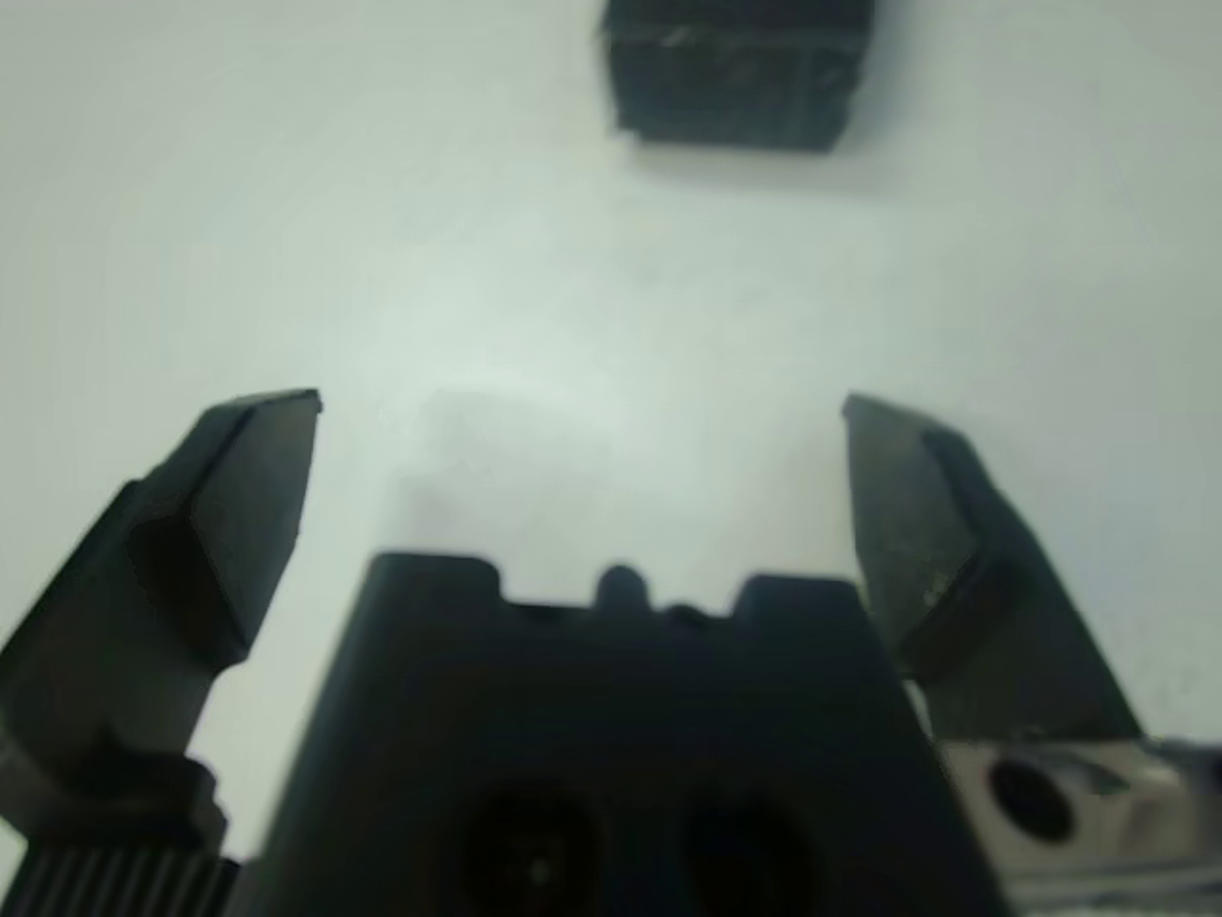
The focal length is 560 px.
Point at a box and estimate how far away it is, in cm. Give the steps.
Location: (736, 65)
Endpoints: (608, 76), (860, 76)
Apparent size = 860 - 608 = 252 px
Real size ≈ 5.5 cm
Distance from the camera = focal length × real size / apparent size = 560 × 5.5 / 252 = 12.2 cm
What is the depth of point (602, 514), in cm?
12.3
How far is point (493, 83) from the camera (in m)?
0.159
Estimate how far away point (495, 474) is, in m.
0.131
